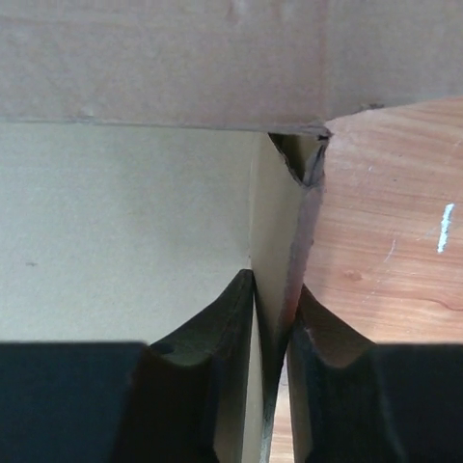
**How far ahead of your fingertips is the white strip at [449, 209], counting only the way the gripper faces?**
About 32 millimeters

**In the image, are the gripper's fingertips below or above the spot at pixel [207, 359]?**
Above

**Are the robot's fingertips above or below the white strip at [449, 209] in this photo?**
Below

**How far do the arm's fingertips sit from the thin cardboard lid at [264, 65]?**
About 79 millimeters

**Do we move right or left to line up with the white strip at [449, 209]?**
Right

